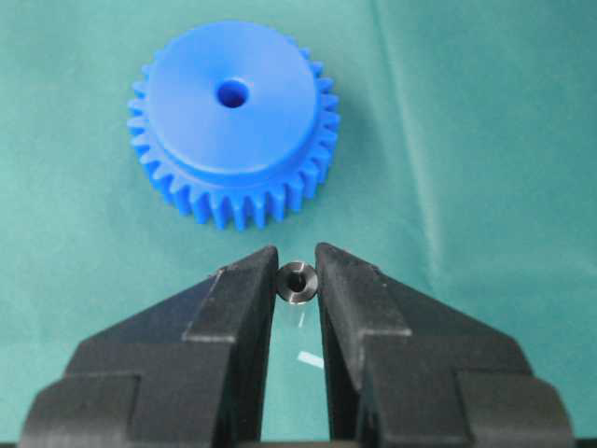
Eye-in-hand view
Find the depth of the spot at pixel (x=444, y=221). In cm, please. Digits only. 22.6
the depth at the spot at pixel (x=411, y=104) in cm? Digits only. 23.8
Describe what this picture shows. A dark two-fingered gripper holds a small round-ended object over a green surface, with a blue gear lying nearby.
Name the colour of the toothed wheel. Bright blue
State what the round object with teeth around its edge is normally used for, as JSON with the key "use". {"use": "transmitting rotation by meshing with other toothed parts"}
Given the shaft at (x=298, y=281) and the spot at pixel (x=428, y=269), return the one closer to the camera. shaft at (x=298, y=281)
